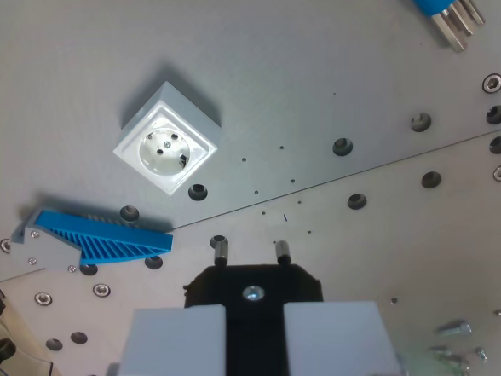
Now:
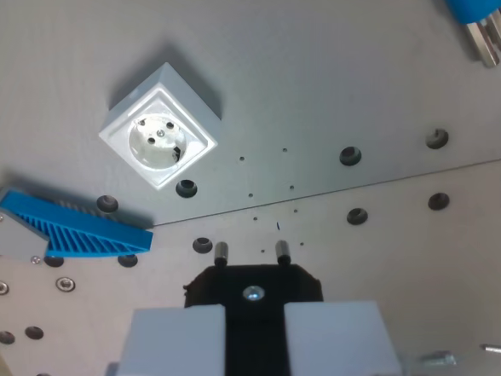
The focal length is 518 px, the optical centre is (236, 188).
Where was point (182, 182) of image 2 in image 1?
[194, 186]
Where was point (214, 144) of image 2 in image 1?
[214, 149]
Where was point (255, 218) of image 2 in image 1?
[263, 213]
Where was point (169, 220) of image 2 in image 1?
[186, 222]
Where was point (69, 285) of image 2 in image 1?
[105, 290]
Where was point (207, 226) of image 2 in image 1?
[221, 224]
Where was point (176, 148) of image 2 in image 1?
[182, 156]
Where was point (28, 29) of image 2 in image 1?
[44, 67]
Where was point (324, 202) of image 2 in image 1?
[324, 191]
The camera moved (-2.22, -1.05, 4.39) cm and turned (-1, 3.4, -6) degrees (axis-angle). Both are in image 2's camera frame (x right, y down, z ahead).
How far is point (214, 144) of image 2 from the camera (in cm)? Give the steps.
In image 1: (214, 149)
Lens distortion: small
Without the rotation = (214, 149) rotated by (1, -3.4, 6) degrees = (188, 136)
Parallax in x = 188 - 214 = -26 px
Pixels from centre = 188 - 236 = -48 px
Depth = (focal length * move right - pixels from centre * move ahead) / parallax = (518 * (-2.22) - (-48) * 4.39) / (-26) = (-1149.96 - (-210.72)) / (-26) = -939.24 / (-26) = 36.1 cm
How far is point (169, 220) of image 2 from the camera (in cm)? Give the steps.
In image 1: (186, 222)
Lens distortion: small
Without the rotation = (186, 222) rotated by (1, -3.4, 6) degrees = (152, 206)
Parallax in x = 152 - 169 = -17 px
Pixels from centre = 152 - 236 = -84 px
Depth = (focal length * move right - pixels from centre * move ahead) / parallax = (518 * (-2.22) - (-84) * 4.39) / (-17) = (-1149.96 - (-368.76)) / (-17) = -781.2 / (-17) = 46.0 cm
